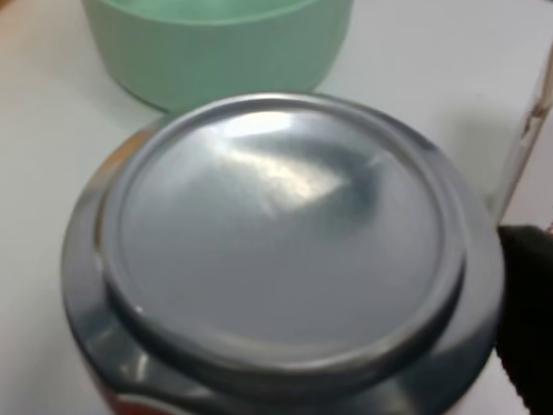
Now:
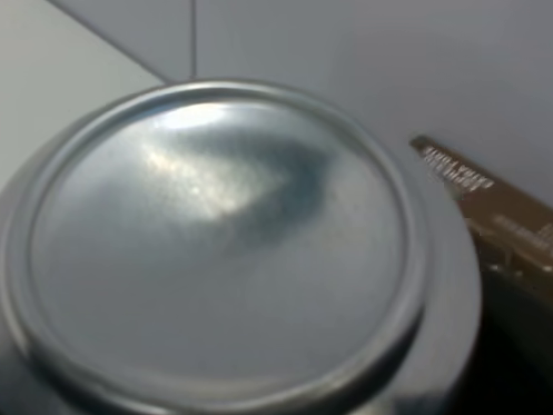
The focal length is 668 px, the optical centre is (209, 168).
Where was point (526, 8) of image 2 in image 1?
out of view
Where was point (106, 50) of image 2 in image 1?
out of view
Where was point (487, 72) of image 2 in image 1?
out of view
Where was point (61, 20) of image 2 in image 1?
out of view
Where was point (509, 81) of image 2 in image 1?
out of view
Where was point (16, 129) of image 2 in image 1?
out of view
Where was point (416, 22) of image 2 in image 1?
out of view
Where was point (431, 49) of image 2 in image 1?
out of view
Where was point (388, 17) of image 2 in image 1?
out of view
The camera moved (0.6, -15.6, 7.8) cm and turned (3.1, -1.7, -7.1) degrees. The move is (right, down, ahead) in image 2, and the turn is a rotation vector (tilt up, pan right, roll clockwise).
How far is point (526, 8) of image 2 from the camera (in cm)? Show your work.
Match in image 1: out of view, so can't triangulate
Depth ≈ 18.3 cm
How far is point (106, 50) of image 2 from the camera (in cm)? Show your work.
Match in image 1: out of view, so can't triangulate
Depth ≈ 39.5 cm
